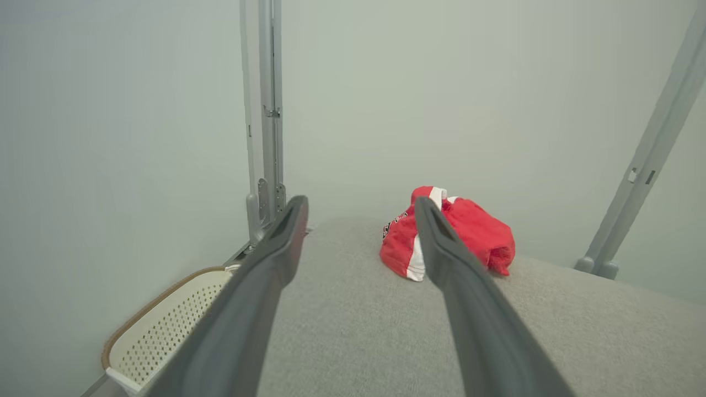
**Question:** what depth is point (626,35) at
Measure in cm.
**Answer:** 47.5 centimetres.

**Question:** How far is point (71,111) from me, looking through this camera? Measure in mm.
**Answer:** 332 millimetres.

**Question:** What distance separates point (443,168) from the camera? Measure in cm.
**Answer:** 68.9 centimetres.

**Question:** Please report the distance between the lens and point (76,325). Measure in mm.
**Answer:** 389 millimetres.

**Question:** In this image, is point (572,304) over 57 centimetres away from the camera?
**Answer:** No.

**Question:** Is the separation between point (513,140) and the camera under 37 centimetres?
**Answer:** No.

